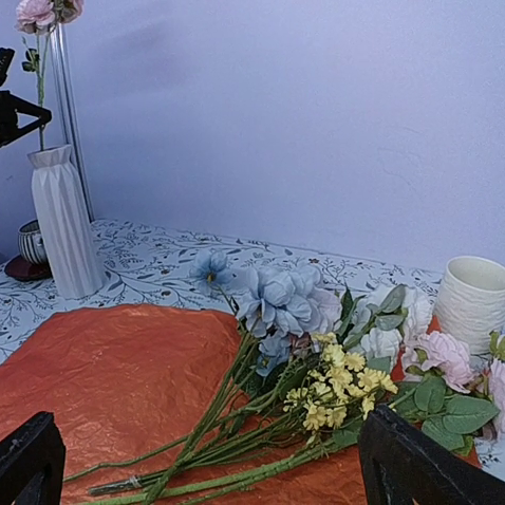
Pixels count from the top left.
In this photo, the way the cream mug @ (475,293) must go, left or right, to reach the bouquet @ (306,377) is left.
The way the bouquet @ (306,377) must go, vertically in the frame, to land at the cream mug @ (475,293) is up.
